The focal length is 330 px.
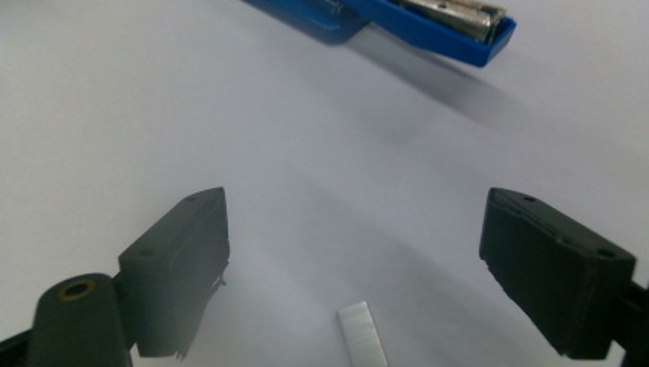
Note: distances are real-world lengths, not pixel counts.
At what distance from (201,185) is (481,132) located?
14.1cm

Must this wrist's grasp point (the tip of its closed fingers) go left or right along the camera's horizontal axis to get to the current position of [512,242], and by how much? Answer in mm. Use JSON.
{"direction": "right", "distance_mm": 38}

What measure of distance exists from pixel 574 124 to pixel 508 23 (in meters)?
0.059

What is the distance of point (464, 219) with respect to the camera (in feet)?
0.474

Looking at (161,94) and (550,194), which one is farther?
(161,94)

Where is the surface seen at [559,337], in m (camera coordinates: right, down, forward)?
(0.049, 0.032, 0.069)

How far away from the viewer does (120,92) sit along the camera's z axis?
202mm

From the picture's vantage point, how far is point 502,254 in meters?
0.085

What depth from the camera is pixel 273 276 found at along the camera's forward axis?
142 millimetres

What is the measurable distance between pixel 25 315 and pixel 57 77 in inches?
5.96

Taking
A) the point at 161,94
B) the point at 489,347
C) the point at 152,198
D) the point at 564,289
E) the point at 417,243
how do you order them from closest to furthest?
the point at 564,289 → the point at 489,347 → the point at 417,243 → the point at 152,198 → the point at 161,94

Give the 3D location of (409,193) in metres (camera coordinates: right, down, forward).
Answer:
(0.039, 0.005, 0.153)

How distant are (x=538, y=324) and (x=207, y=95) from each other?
0.186m

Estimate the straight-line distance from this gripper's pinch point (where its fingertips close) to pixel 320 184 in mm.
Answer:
49

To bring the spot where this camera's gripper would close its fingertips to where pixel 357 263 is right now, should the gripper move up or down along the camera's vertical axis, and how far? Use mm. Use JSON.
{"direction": "down", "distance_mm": 28}

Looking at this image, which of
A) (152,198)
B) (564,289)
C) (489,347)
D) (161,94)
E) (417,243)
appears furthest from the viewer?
(161,94)

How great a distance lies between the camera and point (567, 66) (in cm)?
17.6

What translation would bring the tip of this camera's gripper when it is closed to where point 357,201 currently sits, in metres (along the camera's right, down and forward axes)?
(0.007, 0.002, 0.041)

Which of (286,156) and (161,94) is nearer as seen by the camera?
(286,156)

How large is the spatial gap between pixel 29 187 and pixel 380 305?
0.191 metres

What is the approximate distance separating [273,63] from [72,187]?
5.06 inches

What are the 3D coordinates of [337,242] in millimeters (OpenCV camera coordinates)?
(6, 26, 146)

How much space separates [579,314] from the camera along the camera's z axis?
64 millimetres

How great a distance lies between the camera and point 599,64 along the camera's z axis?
174 millimetres

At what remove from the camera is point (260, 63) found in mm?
201

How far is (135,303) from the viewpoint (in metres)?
0.064

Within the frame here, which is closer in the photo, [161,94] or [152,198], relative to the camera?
[152,198]
